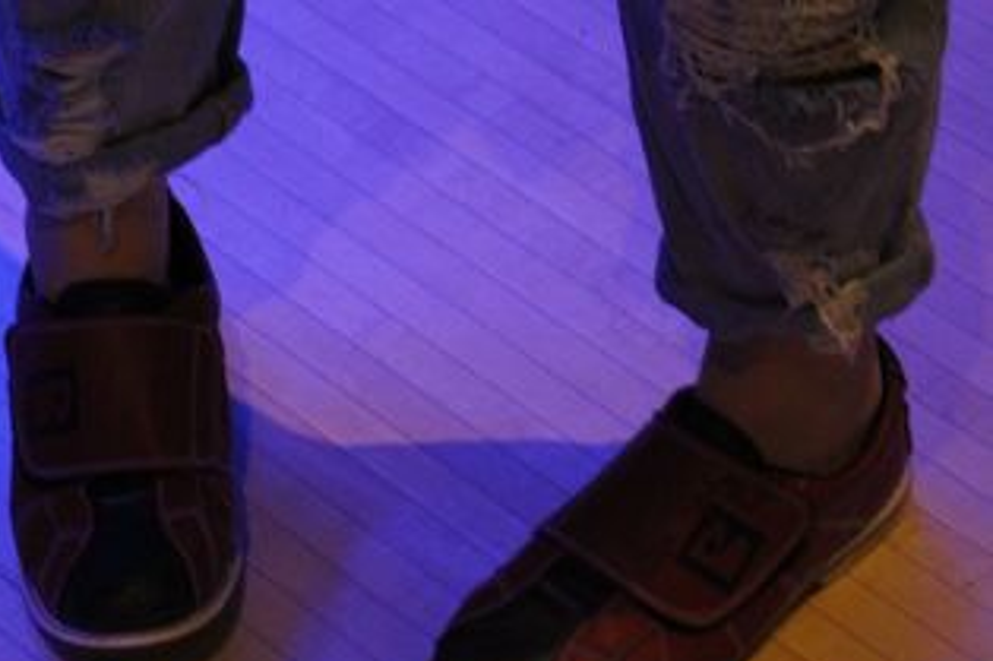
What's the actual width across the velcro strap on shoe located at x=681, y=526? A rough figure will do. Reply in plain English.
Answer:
Width-wise, the velcro strap on shoe located at x=681, y=526 comes in at 9 centimeters.
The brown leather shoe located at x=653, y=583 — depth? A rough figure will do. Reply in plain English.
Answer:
The estimated depth of the brown leather shoe located at x=653, y=583 from the camera is 152 centimeters.
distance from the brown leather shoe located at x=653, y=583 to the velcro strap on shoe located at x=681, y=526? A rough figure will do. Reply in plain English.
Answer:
Taking depth into account, the brown leather shoe located at x=653, y=583 and the velcro strap on shoe located at x=681, y=526 are 3 centimeters apart.
